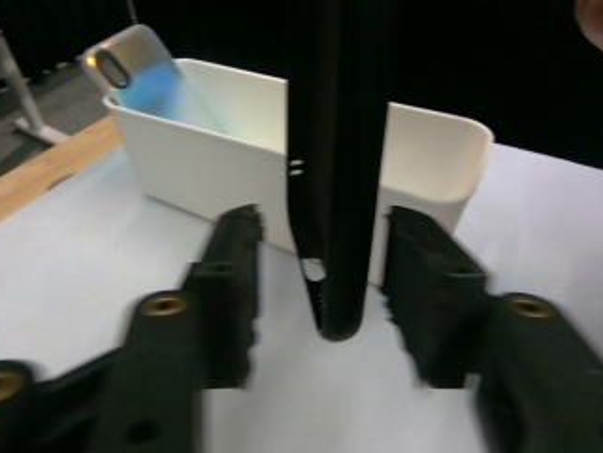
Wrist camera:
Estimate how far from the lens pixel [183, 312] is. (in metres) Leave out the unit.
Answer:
0.069
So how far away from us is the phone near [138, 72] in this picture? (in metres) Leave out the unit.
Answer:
0.325
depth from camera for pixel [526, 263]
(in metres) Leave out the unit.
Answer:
0.319
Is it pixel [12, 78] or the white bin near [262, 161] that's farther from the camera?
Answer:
pixel [12, 78]
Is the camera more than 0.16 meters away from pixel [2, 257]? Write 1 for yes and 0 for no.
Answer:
1
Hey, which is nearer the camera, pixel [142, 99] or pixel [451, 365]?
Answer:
pixel [451, 365]
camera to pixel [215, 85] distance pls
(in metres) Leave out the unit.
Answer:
0.363
